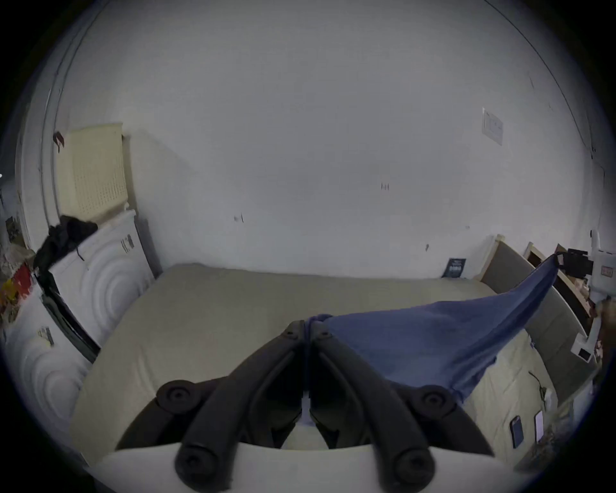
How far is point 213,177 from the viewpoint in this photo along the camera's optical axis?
0.701 metres

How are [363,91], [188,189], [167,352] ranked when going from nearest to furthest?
[167,352] → [363,91] → [188,189]

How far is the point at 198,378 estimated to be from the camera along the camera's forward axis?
375mm

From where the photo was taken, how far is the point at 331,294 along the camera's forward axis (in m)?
0.780

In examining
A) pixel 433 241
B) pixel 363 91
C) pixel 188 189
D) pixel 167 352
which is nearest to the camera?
pixel 167 352

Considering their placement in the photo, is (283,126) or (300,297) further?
(300,297)

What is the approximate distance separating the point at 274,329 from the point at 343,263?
0.472 m

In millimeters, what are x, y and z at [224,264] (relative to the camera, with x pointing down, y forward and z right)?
(91, 913, -453)

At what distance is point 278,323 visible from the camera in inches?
24.08

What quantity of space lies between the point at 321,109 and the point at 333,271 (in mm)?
746

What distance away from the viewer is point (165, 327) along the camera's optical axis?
19.50 inches

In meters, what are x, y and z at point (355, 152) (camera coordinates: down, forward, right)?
(-0.381, 0.654, 0.188)

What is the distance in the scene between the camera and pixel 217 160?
66.5cm

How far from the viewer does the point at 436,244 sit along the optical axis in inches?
33.25

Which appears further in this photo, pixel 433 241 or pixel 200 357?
pixel 433 241

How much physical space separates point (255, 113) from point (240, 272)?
2.396 ft

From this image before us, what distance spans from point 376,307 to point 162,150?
1245mm

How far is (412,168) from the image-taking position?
67.0 centimetres

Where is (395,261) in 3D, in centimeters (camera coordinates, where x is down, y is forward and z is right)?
(7.2, 89.0, 45.9)

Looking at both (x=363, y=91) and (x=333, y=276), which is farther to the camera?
(x=333, y=276)

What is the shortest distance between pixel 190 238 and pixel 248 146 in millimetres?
570

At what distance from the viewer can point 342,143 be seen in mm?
638

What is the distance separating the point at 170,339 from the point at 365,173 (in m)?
0.979
